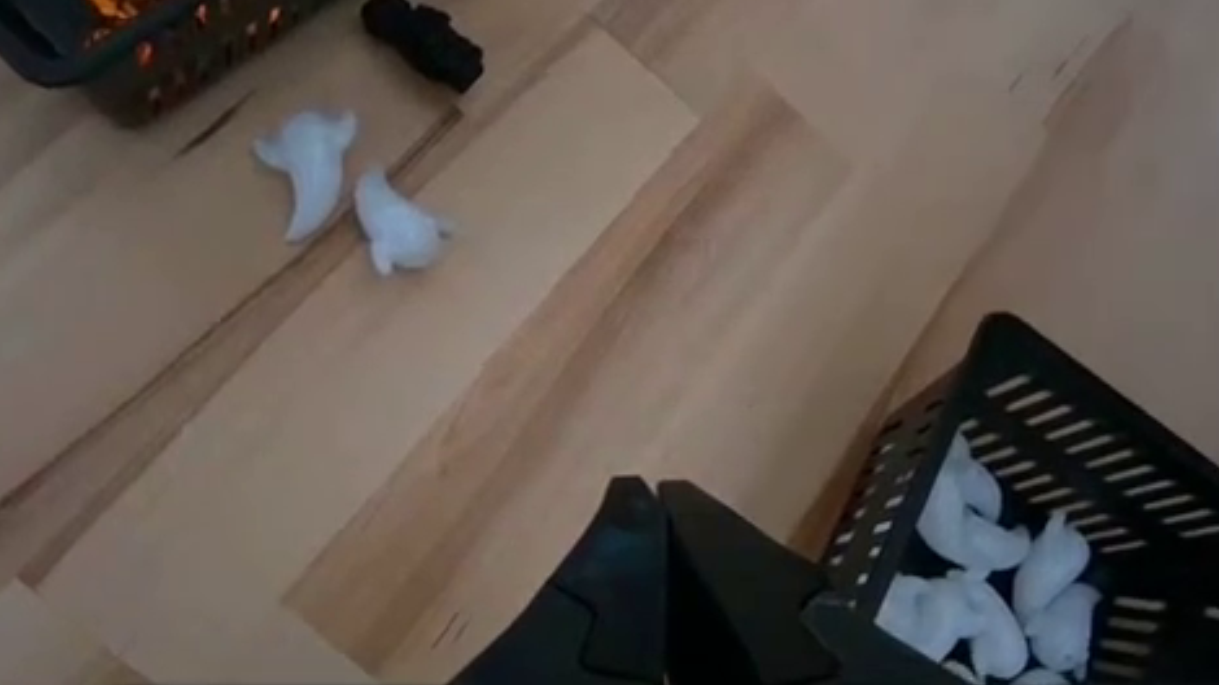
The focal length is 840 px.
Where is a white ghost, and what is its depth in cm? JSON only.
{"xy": [309, 144], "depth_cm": 20.8}
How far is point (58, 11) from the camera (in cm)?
20.6
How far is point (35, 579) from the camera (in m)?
0.18
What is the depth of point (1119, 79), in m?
0.30
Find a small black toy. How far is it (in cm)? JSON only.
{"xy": [413, 27], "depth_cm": 21.9}
